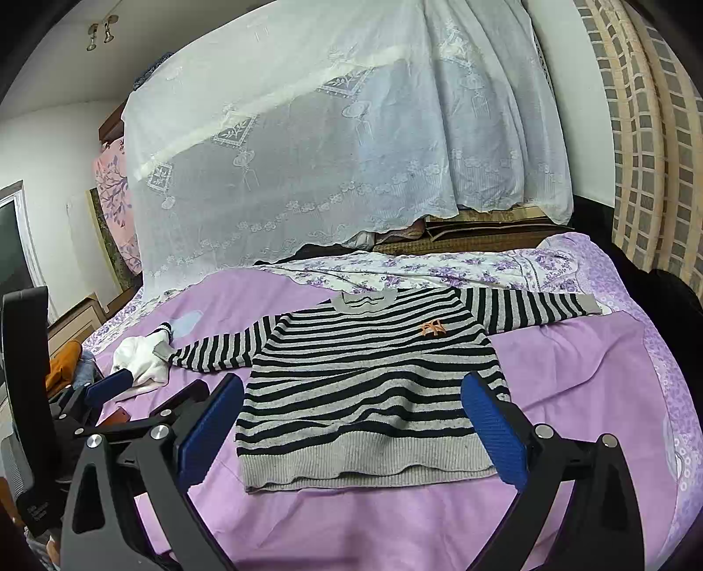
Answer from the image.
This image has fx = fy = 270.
* **pixel (324, 210) z distance from camera:** 95 cm
* **spatial distance pixel (441, 433) to pixel (249, 177):** 102 cm
* **camera range to pixel (517, 202):** 74 cm
* **3D distance between pixel (324, 210) and pixel (426, 410):** 79 cm
* **3D dist pixel (517, 202) to pixel (201, 155):** 121 cm
* **shallower of pixel (249, 177) and pixel (426, 410):** pixel (426, 410)
* **pixel (323, 477) vs pixel (201, 155) nearer:** pixel (323, 477)
* **pixel (441, 433) depth:** 32 cm
